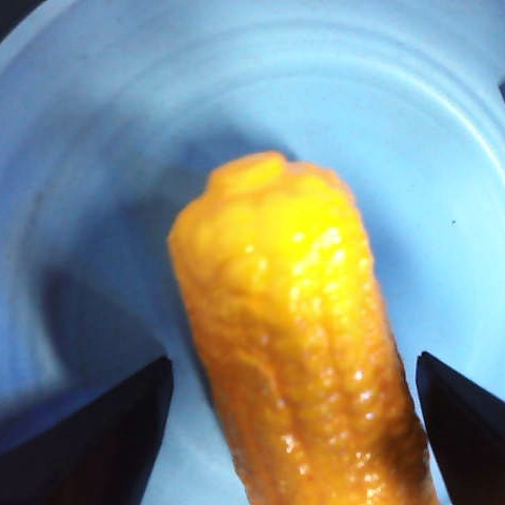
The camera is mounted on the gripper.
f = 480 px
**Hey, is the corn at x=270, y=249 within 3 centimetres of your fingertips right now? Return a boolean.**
False

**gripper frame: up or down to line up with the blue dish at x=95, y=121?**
Up

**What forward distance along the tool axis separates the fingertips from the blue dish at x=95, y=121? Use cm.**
1.3 centimetres

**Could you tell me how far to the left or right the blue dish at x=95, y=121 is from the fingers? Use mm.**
Left 49 millimetres

